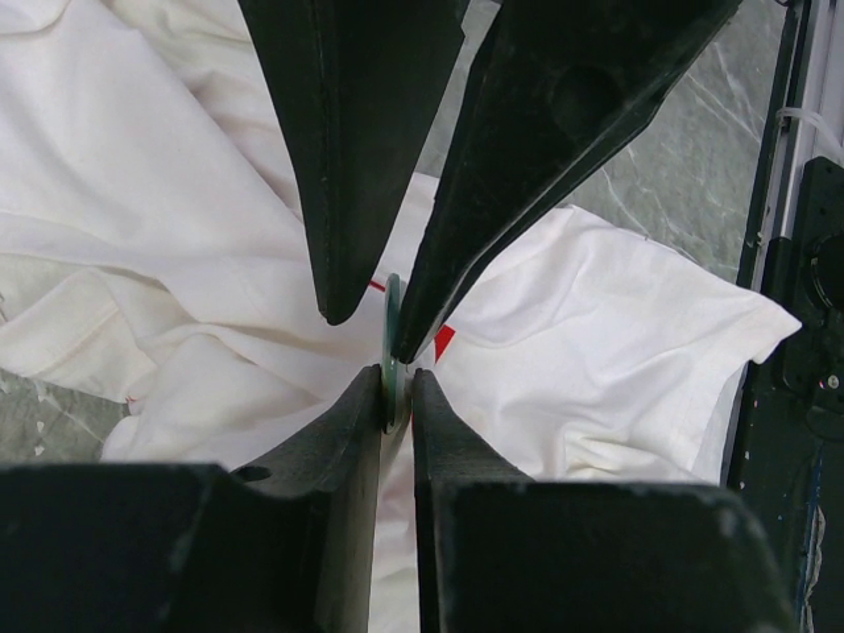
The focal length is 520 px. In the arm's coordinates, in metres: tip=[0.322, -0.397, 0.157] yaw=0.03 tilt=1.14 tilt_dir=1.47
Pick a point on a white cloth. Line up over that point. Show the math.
White cloth: at (156, 289)
Going straight down, the gripper lands at: (399, 381)
Error right in the picture ~ -0.088 m
Error up in the picture ~ 0.045 m
Picture right, in the arm's axes = (cos(yaw), sin(yaw)) = (cos(0.03), sin(0.03)) = (1.000, 0.030)
Picture up, in the arm's axes = (-sin(yaw), cos(yaw)) = (-0.030, 1.000)
Move = error right * picture right + error up * picture up = -0.088 * (1.000, 0.030) + 0.045 * (-0.030, 1.000) = (-0.089, 0.042) m
Target = tip + move = (0.322, -0.397) + (-0.089, 0.042) = (0.233, -0.355) m
Length of the move = sqrt((-0.089)**2 + 0.042**2) = 0.098 m
Lined up before the move (within 0.02 m)? 0.098 >= 0.02, so no
